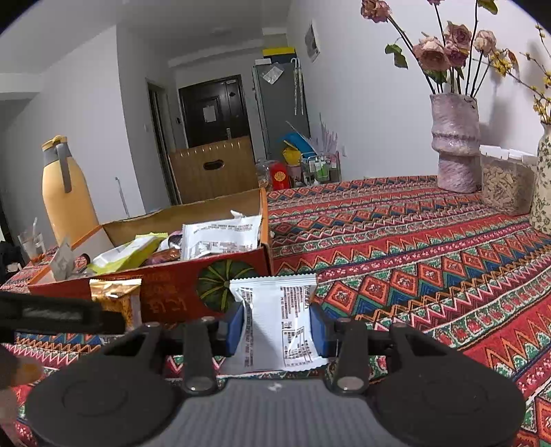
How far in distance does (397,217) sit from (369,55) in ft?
3.56

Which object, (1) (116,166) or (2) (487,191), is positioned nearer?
(2) (487,191)

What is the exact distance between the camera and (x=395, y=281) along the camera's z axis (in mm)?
248

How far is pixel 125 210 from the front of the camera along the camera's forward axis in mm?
2556

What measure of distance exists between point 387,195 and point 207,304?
453 millimetres

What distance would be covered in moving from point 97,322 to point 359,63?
1.54 metres

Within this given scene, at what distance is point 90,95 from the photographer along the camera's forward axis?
191.3cm

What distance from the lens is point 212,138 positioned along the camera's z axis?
170.67 inches

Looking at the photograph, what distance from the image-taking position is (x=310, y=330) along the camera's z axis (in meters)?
0.13

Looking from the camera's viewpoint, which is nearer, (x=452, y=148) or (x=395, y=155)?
(x=452, y=148)

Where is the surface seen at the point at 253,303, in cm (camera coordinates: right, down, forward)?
(-1.2, 3.0, 13.8)

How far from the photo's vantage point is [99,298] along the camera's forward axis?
19.0 centimetres

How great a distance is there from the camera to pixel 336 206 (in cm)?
48.8

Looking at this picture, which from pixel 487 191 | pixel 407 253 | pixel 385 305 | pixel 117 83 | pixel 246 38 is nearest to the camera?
pixel 385 305

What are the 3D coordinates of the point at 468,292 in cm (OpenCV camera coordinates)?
(19.2, 4.5, 20.1)

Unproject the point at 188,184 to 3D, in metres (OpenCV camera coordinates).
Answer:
(-0.396, -0.291, 1.091)

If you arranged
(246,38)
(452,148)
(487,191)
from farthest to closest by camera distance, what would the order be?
(246,38)
(452,148)
(487,191)

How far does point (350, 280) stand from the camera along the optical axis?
265 mm

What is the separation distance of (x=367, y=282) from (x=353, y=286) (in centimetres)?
1.6

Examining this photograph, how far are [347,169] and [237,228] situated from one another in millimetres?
1699

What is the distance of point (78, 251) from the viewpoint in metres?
0.33

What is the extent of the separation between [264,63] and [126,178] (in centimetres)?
205.1

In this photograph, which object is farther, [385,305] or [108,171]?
[108,171]
